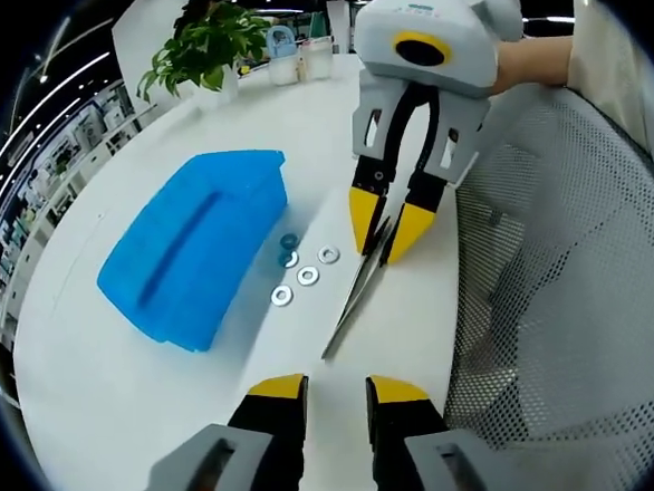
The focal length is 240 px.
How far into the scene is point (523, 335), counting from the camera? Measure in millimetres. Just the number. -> 102
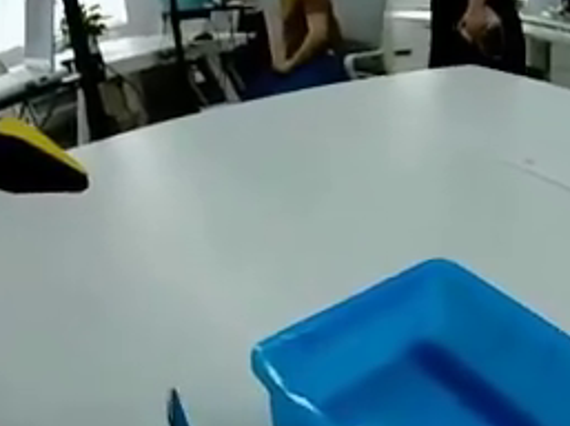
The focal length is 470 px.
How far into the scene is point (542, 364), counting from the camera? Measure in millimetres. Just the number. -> 186
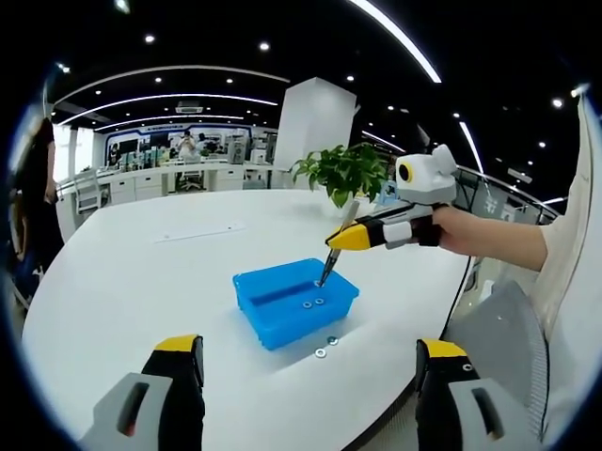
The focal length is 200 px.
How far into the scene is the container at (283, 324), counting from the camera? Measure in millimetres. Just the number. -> 217
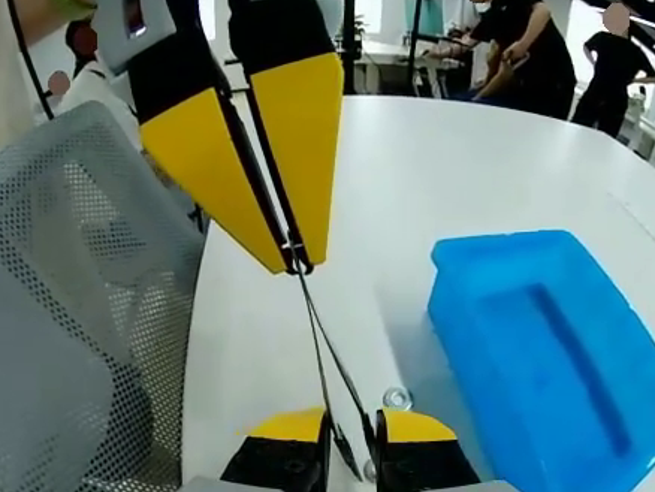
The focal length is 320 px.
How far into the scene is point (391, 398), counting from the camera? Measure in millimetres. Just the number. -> 152
